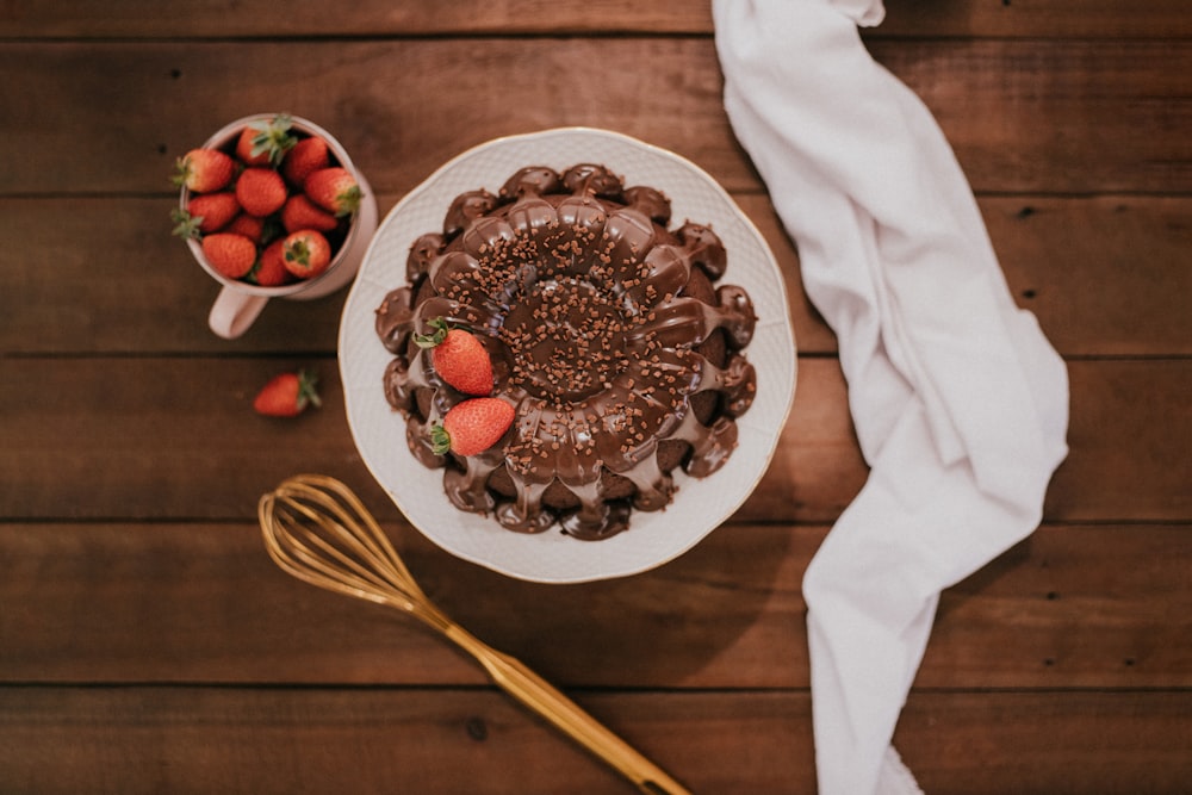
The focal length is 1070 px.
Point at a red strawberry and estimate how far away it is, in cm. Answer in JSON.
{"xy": [472, 427], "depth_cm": 59.9}
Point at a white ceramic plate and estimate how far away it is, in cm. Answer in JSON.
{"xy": [693, 492], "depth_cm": 68.0}
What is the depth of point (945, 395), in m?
0.76
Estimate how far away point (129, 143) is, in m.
0.81
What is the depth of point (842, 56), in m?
0.74
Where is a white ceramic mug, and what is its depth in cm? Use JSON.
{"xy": [327, 283], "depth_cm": 74.8}
